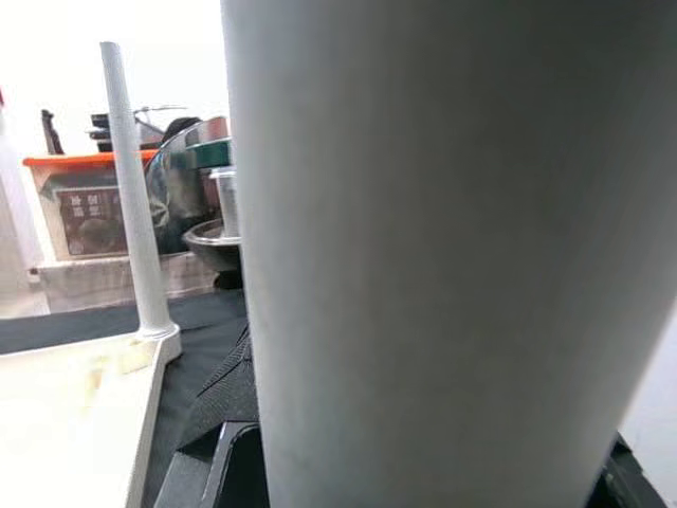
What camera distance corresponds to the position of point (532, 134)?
1.46 inches

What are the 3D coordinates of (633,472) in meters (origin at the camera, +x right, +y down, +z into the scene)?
(0.043, 0.033, 0.063)

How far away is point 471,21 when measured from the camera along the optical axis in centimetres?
3.4

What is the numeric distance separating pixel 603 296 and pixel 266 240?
3.6 cm

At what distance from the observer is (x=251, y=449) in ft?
0.215

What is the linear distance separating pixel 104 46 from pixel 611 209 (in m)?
0.530

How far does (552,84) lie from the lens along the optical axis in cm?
3.6

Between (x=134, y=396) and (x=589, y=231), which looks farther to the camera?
(x=134, y=396)

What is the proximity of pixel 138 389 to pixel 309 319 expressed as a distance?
461 millimetres

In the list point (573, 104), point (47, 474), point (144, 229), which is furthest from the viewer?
point (144, 229)

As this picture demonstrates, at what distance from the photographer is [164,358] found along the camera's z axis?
1.626 ft

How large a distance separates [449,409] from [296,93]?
0.123ft

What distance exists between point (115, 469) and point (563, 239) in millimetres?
391

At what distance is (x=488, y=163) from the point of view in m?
0.038

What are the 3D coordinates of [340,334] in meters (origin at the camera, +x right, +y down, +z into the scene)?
(0.000, 0.010, 0.047)

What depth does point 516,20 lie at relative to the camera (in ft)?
0.112

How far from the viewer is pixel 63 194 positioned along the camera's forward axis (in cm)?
101.1

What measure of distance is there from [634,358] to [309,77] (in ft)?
0.157

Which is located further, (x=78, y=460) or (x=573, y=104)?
(x=78, y=460)

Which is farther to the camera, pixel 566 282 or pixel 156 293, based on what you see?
pixel 156 293

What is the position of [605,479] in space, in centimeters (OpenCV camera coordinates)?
(3.9, 3.4, 6.2)

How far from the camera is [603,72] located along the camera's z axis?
0.036m

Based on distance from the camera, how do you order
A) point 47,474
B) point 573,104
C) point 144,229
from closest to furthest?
point 573,104
point 47,474
point 144,229
